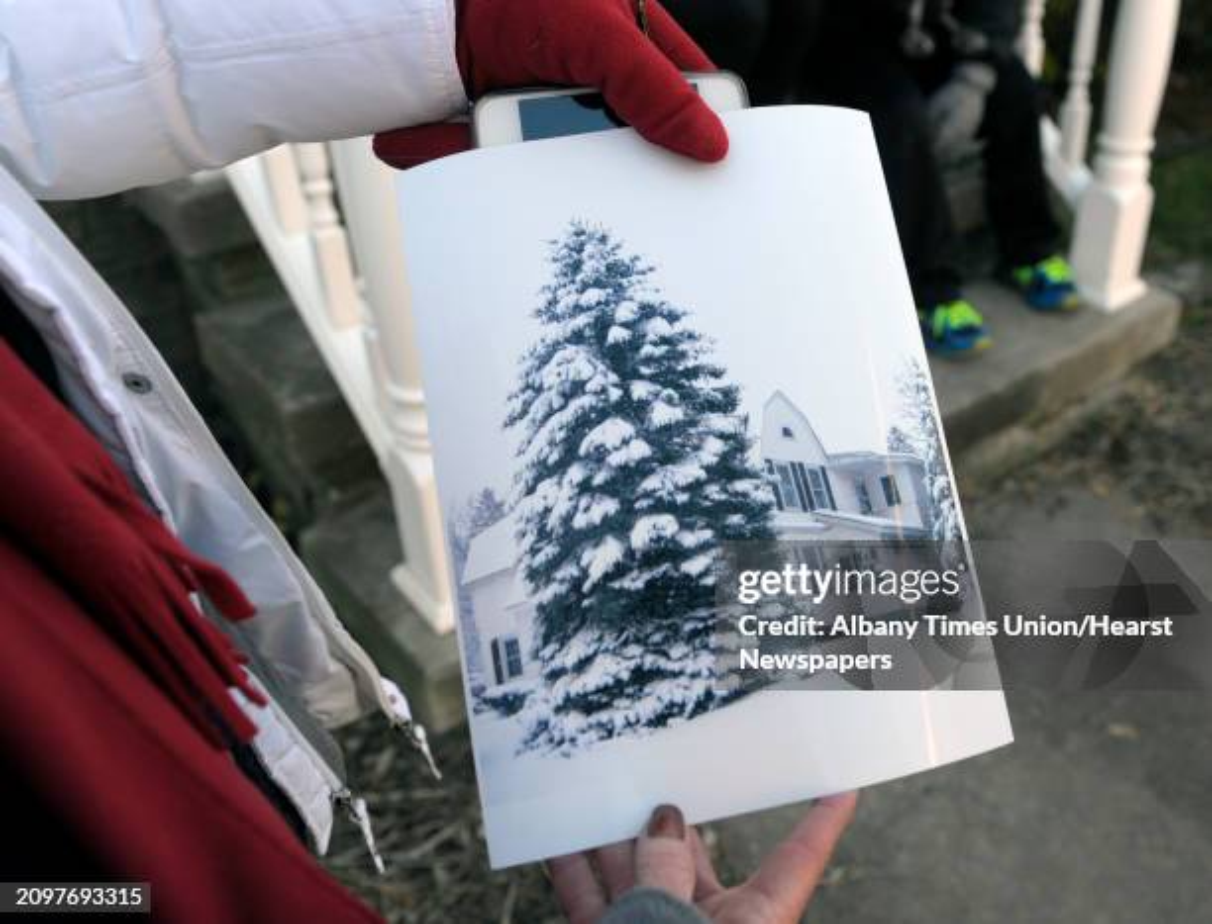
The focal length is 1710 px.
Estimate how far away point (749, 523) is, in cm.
67.5
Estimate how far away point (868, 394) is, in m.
0.691
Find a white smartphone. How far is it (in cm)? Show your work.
Position in the image: (579, 109)
Endpoints: (472, 123), (745, 90)
Size in the image = sqrt((745 - 472)^2 + (123 - 90)^2) = 275 px
True size: about 11.4 cm
Distance = focal length * true size / size in the image = 1710 * 11.4 / 275 = 70.9 cm
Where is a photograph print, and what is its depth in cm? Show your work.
Position in the image: (664, 456)
Endpoints: (622, 835), (676, 159)
Size in the image = sqrt((676 - 622)^2 + (835 - 159)^2) = 678 px
True size: about 27.2 cm
Distance = focal length * true size / size in the image = 1710 * 27.2 / 678 = 68.6 cm
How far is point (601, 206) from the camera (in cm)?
69.2
